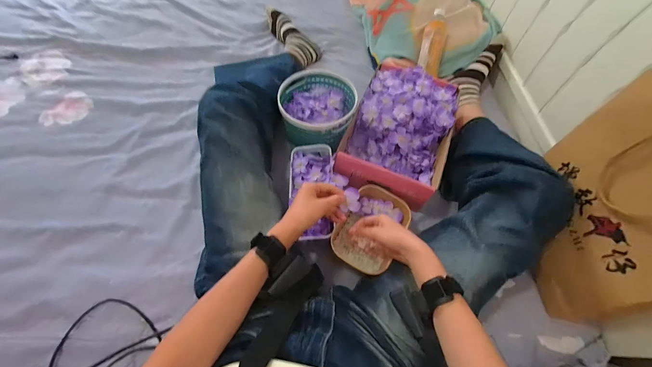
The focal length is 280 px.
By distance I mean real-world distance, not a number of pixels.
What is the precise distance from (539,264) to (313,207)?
43.7 cm

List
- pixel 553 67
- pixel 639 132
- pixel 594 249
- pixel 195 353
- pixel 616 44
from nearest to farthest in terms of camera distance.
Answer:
pixel 195 353, pixel 639 132, pixel 594 249, pixel 616 44, pixel 553 67

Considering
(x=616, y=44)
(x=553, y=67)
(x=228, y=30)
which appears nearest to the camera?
(x=616, y=44)

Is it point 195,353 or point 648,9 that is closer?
point 195,353

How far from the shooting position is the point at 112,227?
1.871ft

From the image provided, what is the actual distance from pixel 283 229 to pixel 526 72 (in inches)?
28.43

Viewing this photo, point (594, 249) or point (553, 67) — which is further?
point (553, 67)

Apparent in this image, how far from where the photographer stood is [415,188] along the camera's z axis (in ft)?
1.86

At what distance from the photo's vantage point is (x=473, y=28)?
0.81m

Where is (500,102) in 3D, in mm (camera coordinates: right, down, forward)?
(511, -238, 836)

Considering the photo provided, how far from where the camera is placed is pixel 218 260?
0.46m

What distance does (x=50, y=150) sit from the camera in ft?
2.13

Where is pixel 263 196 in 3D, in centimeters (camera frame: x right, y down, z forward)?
(-10.9, 2.3, 49.7)

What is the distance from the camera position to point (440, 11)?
2.735 feet

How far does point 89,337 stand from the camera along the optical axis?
48.0 cm

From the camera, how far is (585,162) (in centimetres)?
47.1

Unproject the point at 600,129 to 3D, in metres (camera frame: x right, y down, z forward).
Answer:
(0.426, -0.083, 0.441)

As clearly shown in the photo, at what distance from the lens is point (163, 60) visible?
0.82 metres

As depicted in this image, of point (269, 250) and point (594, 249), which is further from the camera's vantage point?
point (594, 249)

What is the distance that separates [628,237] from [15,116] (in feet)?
4.04

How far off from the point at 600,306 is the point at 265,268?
517mm

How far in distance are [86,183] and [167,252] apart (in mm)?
243

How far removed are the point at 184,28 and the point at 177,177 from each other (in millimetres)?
527
